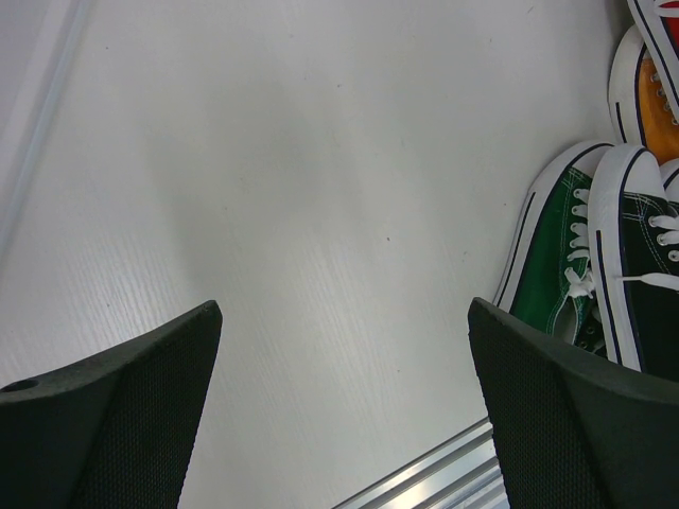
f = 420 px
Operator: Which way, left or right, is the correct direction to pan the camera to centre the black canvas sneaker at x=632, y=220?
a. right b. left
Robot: a.
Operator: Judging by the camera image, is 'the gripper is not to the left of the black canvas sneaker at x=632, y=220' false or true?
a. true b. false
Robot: b.
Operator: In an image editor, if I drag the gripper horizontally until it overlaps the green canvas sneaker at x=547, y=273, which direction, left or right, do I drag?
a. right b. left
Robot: a.
